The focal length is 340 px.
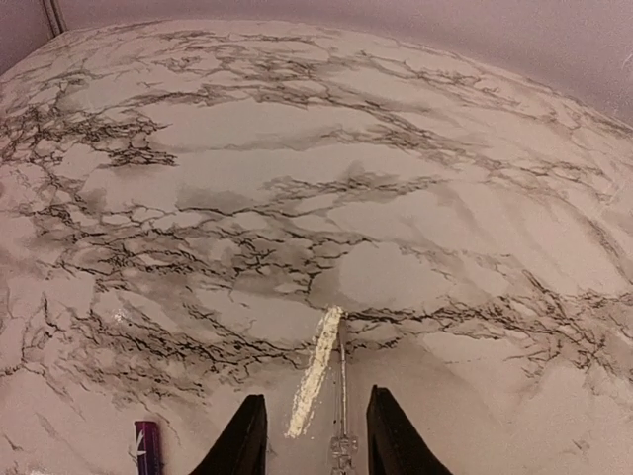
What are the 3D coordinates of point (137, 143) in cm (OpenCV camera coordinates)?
(-14.3, -7.6, 25.5)

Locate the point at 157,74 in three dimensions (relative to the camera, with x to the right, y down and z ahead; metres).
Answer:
(-0.171, -0.181, 0.332)

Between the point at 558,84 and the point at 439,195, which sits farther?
the point at 558,84

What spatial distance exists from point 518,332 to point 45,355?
272 millimetres

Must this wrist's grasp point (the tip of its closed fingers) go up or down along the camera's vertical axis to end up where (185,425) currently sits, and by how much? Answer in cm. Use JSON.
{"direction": "down", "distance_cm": 3.8}

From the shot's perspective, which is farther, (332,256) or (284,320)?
(332,256)

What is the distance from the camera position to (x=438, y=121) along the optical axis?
0.281 m

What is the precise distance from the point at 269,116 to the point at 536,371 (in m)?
0.269

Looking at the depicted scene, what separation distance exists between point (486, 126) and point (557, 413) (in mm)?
251

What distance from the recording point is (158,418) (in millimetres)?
136

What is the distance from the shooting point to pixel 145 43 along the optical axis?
40.1 cm

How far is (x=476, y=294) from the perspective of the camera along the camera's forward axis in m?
0.180

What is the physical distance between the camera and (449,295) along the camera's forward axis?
7.08 inches

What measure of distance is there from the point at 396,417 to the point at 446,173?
0.201m

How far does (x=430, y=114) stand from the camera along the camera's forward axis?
28.7 centimetres

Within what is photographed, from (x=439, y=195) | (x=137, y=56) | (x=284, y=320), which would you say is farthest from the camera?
(x=137, y=56)

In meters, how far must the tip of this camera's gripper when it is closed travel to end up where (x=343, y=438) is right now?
0.060

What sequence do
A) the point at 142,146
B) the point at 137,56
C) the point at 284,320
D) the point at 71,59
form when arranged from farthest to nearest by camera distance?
1. the point at 71,59
2. the point at 137,56
3. the point at 142,146
4. the point at 284,320

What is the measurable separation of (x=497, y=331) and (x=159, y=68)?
1.353ft

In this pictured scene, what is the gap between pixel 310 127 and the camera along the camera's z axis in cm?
26.7

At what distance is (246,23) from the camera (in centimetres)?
42.8

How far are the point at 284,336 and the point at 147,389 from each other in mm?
75

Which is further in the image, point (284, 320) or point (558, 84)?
point (558, 84)

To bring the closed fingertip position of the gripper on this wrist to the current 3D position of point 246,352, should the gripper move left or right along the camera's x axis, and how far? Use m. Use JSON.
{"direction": "left", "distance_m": 0.033}

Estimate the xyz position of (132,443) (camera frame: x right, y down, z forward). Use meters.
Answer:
(-0.084, 0.100, 0.127)

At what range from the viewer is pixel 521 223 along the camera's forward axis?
213mm

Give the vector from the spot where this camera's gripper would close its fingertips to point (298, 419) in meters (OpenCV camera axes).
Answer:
(-0.007, 0.033, 0.047)
